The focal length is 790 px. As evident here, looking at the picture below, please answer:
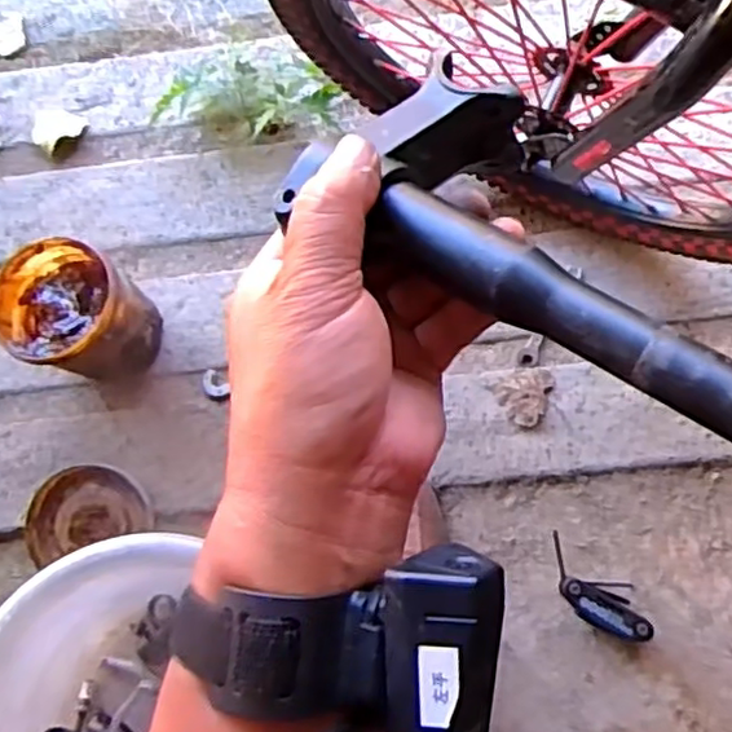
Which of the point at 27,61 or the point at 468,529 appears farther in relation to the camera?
the point at 27,61

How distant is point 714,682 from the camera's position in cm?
74.8

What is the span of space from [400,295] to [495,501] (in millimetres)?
535

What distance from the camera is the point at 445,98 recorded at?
0.304m

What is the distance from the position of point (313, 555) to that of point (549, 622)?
1.937ft

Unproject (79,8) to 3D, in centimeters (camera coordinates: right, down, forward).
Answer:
(-35.4, -45.1, 99.6)

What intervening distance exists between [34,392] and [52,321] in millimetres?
166

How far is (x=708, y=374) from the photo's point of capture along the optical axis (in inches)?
8.81

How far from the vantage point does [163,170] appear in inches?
37.63

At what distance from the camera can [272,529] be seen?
0.266m

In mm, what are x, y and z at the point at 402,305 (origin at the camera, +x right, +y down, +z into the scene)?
(16, -25, 318)

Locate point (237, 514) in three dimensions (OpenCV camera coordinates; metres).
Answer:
(-0.042, 0.049, 0.274)

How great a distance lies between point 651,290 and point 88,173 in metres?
0.675

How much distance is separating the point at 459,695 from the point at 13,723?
0.735 m

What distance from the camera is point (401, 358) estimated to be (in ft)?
1.042

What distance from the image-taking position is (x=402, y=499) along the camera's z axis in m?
0.287

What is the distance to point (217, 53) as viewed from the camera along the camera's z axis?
36.63 inches

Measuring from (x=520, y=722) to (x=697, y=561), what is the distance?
233mm

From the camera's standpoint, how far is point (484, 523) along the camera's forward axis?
81.1 cm
